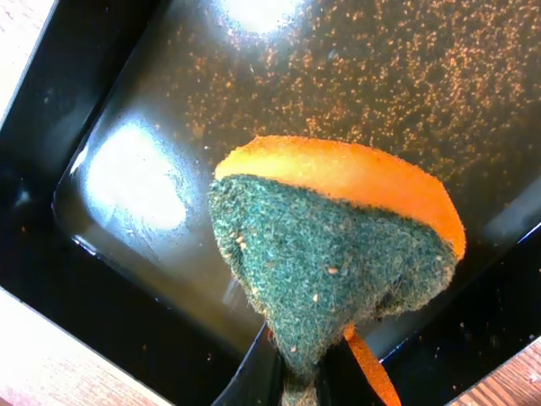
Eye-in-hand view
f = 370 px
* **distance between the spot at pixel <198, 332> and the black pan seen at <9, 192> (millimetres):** 103
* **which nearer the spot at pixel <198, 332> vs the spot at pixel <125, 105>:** spot at pixel <125, 105>
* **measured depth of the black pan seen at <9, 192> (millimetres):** 156
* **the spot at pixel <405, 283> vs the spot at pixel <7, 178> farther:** spot at pixel <7, 178>
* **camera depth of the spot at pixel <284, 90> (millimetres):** 147
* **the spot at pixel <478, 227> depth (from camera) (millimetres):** 148
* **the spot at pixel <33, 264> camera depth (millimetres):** 163
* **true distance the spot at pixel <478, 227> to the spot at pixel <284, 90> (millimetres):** 100
